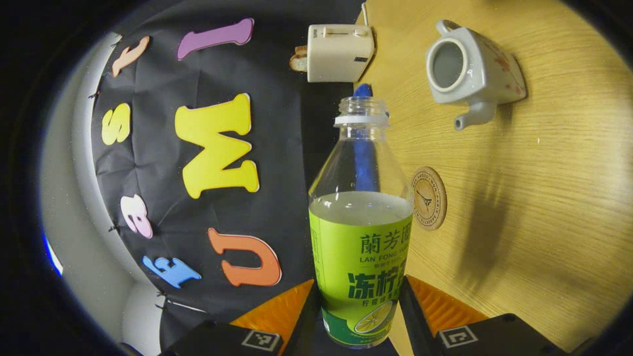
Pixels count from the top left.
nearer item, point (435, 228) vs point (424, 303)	Point (424, 303).
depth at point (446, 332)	4.9 centimeters.
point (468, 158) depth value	16.7 centimeters.
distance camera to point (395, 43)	28.1 centimeters.
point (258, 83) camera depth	57.4 centimeters.
